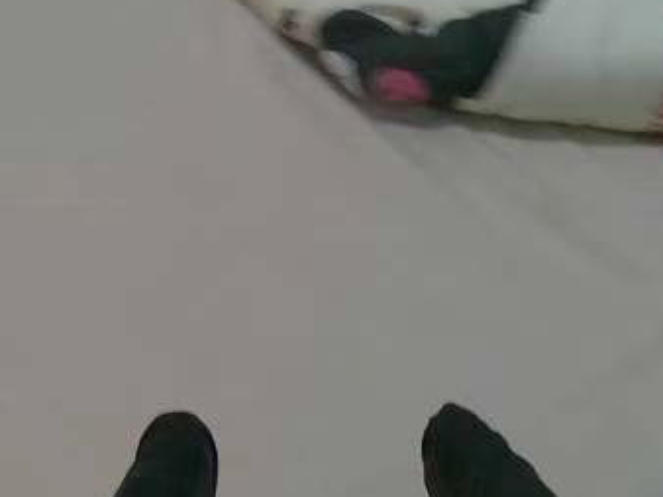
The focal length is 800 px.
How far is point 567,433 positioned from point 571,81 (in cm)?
25.0

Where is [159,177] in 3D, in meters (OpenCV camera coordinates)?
(-0.121, -0.049, 0.554)

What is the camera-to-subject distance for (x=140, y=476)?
0.086 meters

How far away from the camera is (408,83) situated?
1.895 ft

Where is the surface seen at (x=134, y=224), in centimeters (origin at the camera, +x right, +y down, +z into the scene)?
(-13.1, -1.5, 52.2)

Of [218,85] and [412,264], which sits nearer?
[412,264]

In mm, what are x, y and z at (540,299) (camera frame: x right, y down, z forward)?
(128, 33, 500)

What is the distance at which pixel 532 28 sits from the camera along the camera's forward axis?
0.560 meters

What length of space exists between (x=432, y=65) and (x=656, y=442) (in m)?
0.286

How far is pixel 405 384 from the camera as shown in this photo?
45.1cm

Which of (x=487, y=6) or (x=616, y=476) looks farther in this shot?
(x=487, y=6)

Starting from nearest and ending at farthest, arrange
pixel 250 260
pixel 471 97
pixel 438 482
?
pixel 438 482 < pixel 250 260 < pixel 471 97

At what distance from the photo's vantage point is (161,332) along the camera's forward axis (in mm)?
462

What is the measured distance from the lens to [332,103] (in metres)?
0.617

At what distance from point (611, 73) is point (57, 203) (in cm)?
38.2

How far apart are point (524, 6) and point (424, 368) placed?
0.866 ft

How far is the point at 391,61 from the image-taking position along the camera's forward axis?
57.6cm

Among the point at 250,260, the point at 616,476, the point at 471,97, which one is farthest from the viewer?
the point at 471,97

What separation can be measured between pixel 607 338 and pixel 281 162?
24.6cm

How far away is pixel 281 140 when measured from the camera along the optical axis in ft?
1.921

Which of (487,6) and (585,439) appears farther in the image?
(487,6)

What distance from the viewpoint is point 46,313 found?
46.7 cm

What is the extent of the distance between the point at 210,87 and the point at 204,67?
0.090ft
